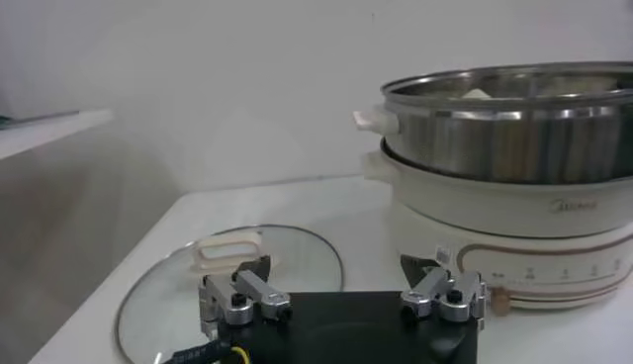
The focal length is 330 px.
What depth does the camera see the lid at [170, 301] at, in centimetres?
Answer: Roughly 40.6 cm from the viewpoint.
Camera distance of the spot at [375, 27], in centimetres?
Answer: I'd estimate 61.7 cm.
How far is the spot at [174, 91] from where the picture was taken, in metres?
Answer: 0.653 m from the camera.
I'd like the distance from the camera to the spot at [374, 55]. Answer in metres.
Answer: About 0.637 m from the camera.
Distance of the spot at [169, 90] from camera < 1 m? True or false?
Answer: true
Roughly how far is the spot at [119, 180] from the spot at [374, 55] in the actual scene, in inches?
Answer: 24.1 in
